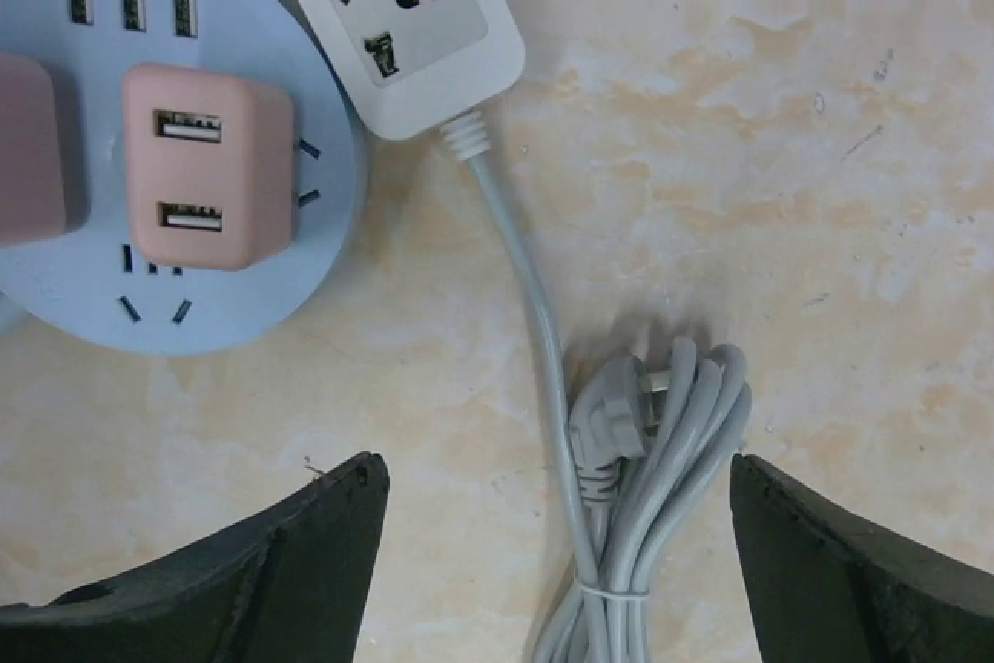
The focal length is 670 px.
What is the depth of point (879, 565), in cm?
8.0
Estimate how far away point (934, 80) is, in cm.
22.8
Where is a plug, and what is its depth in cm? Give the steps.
Location: (209, 122)
Opposite edges: (209, 72), (209, 267)
Apparent span = 267 − 72 = 195 px
Real span ≈ 3.9 cm
Depth = focal length × real span ÷ apparent span = 670 × 3.9 ÷ 195 = 13.4 cm
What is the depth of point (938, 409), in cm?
27.0
